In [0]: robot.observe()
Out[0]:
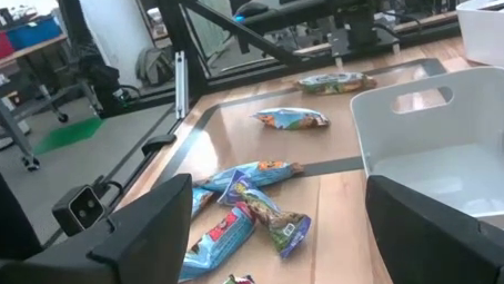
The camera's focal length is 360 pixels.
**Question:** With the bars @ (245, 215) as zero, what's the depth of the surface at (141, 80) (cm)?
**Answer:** 330.8 cm.

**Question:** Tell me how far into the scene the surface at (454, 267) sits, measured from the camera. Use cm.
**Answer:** 7.0 cm.

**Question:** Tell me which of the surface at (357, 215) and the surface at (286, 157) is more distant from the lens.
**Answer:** The surface at (286, 157).

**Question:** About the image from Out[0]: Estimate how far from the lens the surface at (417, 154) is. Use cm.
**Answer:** 38.5 cm.

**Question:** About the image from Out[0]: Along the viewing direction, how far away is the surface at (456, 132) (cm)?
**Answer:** 37.0 cm.

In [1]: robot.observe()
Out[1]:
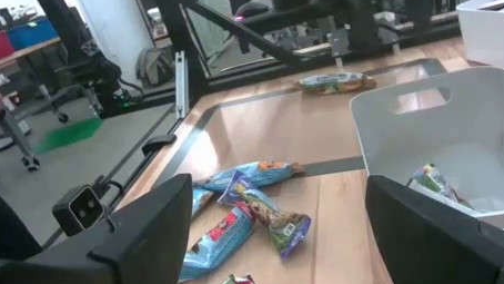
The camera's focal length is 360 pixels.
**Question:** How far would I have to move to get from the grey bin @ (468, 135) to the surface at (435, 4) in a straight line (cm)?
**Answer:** 15.2 cm.

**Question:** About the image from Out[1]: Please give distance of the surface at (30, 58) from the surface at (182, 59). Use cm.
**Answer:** 338.4 cm.

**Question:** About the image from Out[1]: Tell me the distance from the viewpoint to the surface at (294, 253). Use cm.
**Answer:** 31.8 cm.

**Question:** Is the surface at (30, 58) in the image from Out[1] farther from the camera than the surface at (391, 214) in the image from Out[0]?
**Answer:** Yes.

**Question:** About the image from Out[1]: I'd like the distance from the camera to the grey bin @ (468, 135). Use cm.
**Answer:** 37.0 cm.

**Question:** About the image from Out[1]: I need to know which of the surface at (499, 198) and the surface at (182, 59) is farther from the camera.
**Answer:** The surface at (182, 59).

